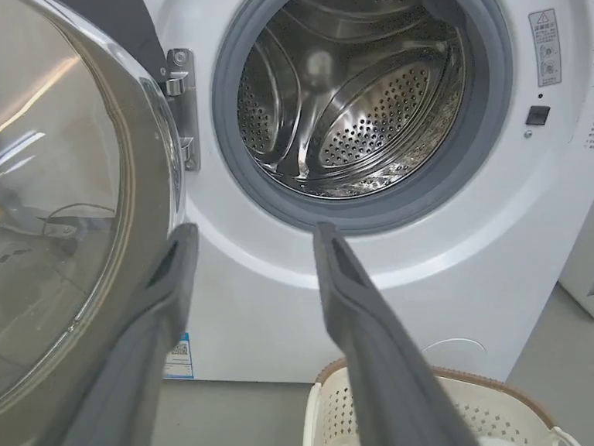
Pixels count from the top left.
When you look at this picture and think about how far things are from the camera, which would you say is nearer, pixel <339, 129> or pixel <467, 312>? Pixel <467, 312>.
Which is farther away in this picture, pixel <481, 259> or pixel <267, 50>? Pixel <267, 50>.
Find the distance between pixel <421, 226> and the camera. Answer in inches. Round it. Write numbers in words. Twenty inches.
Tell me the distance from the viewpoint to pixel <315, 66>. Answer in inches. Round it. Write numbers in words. Thirty inches.
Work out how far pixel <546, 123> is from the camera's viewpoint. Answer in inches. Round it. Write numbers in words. Eighteen inches.
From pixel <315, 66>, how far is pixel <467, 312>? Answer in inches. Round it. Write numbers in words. Twenty-one inches.
